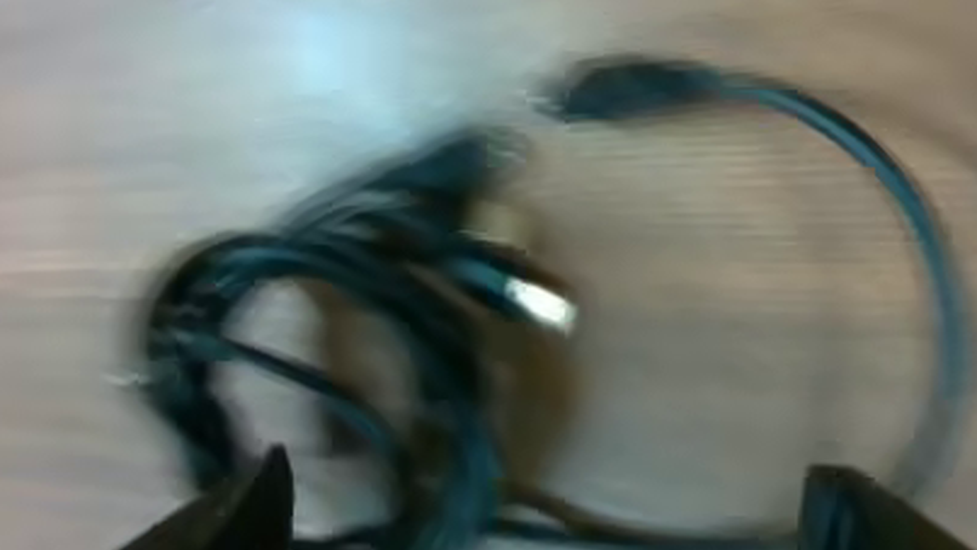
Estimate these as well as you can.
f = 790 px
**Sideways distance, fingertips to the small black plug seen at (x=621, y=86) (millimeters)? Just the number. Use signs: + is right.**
17

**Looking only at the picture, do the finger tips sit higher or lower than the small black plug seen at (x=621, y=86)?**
lower

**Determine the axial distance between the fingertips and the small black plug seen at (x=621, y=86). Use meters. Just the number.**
0.135

